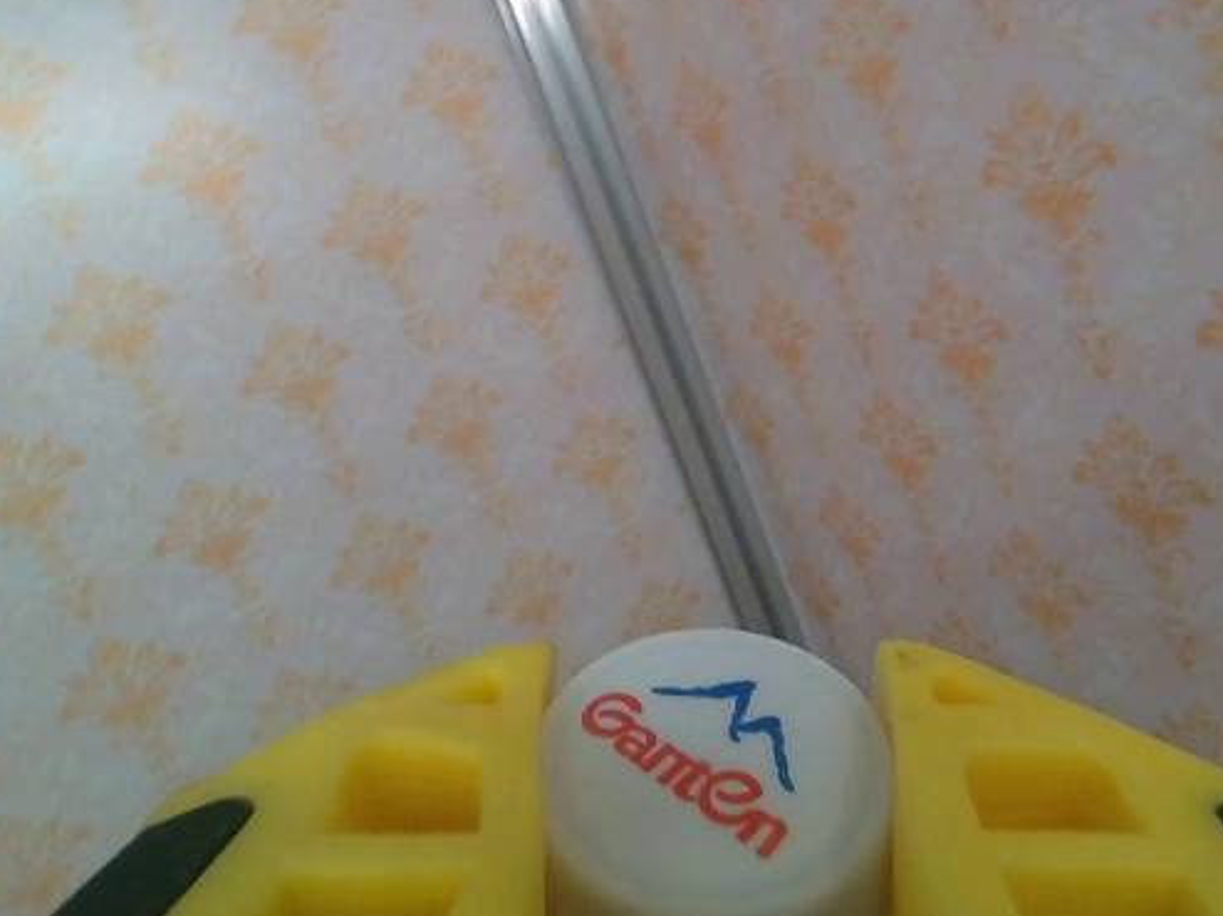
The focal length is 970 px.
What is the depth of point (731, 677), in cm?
8.2
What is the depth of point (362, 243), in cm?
55.9
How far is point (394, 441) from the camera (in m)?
0.570
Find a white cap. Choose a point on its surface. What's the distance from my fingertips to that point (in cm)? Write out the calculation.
Where the fingertips would meet: at (734, 695), depth ~ 9.3 cm
White cap: at (716, 766), depth ~ 6.9 cm
Forward = object depth - fingertip depth = 6.9 - 9.3 = -2.4 cm
Right of the fingertips ~ -0.1 cm
Down from the fingertips ~ -0.4 cm
Total distance = sqrt(forward**2 + right**2 + down**2) = sqrt((-2.4)**2 + (-0.1)**2 + (-0.4)**2) = 2.4 cm
